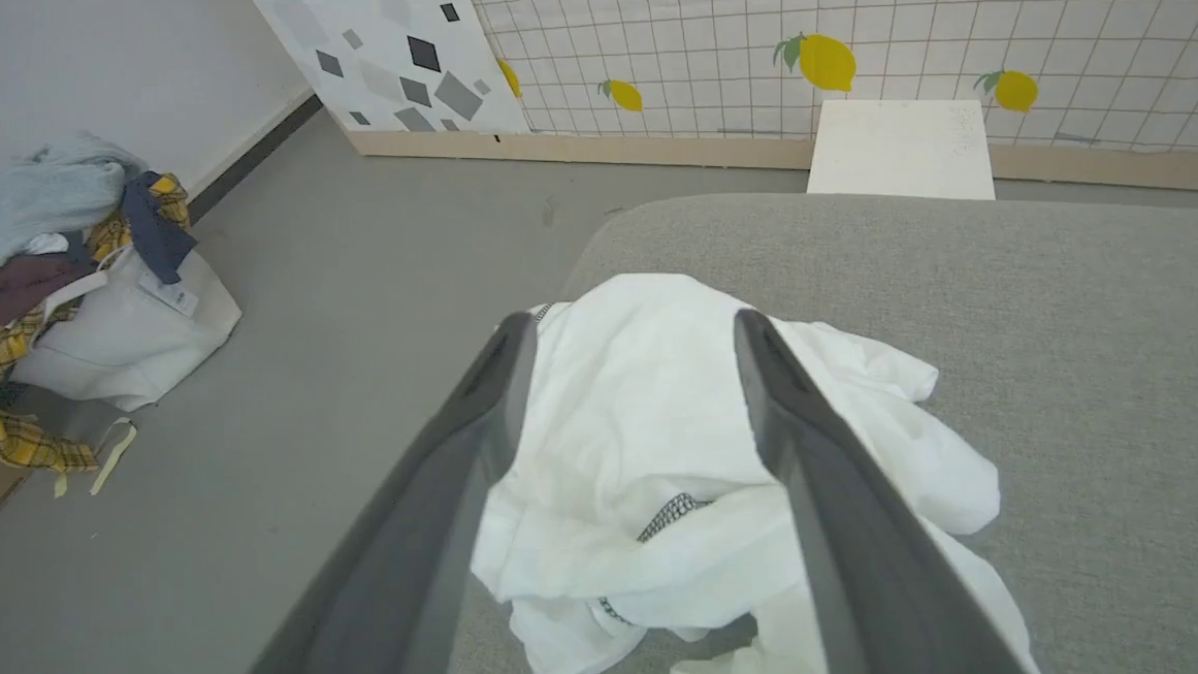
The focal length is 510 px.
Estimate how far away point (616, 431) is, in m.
0.218
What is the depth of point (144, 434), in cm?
91.4
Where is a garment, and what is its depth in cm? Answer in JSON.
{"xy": [163, 244], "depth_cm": 89.0}
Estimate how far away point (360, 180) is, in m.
1.285
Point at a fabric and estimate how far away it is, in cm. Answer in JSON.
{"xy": [54, 194], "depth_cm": 77.3}
